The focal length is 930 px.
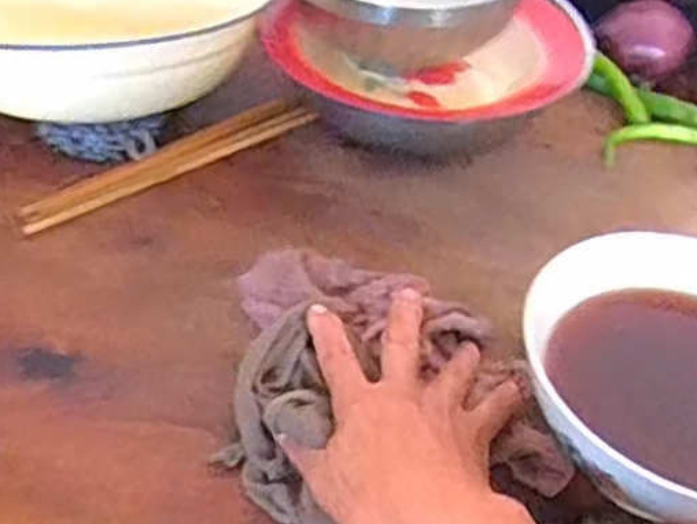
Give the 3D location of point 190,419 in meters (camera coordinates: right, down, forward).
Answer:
(-0.085, 0.084, 0.499)

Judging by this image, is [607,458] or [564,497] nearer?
[607,458]

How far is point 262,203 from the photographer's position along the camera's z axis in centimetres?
62.3

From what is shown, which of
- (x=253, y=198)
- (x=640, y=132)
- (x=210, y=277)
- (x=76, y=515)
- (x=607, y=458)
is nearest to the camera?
(x=607, y=458)

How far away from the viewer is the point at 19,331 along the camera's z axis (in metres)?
0.527

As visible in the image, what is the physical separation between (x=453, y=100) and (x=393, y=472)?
314mm

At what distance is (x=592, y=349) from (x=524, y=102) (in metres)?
0.167

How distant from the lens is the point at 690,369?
0.529 metres

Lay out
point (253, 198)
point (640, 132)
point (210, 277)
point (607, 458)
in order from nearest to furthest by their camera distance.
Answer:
point (607, 458), point (210, 277), point (253, 198), point (640, 132)

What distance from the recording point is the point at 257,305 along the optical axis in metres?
0.541

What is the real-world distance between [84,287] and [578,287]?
0.931ft

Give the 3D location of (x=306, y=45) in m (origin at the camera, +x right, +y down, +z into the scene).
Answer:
(-0.030, -0.156, 0.662)

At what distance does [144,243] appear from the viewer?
575mm

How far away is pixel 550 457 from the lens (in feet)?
1.586

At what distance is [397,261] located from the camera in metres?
0.599

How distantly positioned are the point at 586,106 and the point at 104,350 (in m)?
0.410

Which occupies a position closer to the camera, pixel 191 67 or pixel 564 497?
pixel 564 497

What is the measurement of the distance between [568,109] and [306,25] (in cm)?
21.0

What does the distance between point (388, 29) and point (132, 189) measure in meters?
0.199

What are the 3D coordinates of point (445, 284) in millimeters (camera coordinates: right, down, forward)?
(61, 14, 584)

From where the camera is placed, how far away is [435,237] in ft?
2.011

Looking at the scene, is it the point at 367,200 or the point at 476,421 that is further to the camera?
the point at 367,200

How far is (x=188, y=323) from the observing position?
538 millimetres
